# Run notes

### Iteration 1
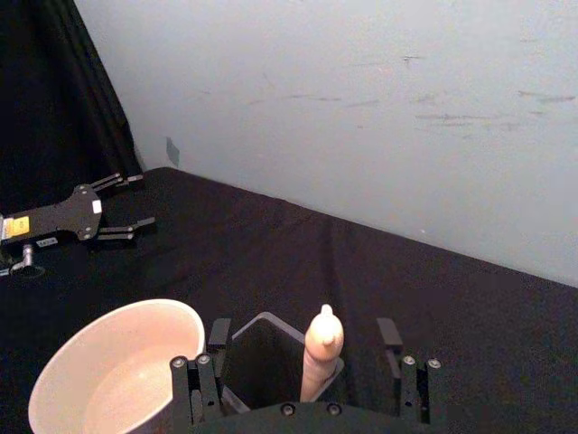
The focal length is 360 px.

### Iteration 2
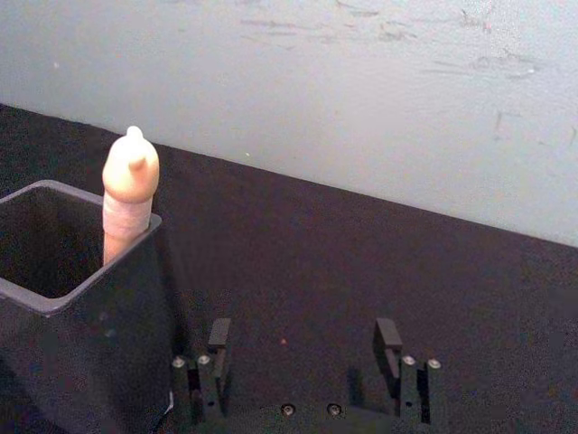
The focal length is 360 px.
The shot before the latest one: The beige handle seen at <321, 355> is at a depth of 0.162 m.
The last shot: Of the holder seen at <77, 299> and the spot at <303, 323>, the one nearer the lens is the holder seen at <77, 299>.
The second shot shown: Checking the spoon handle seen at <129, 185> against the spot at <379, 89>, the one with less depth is the spoon handle seen at <129, 185>.
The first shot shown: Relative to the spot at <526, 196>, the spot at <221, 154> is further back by 0.353 m.
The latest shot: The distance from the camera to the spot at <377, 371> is 0.232 m.
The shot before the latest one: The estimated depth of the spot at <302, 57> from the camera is 0.452 m.
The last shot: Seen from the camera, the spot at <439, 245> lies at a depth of 0.334 m.
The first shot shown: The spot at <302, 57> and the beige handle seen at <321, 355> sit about 0.394 m from each other.
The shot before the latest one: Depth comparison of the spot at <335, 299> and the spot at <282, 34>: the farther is the spot at <282, 34>.
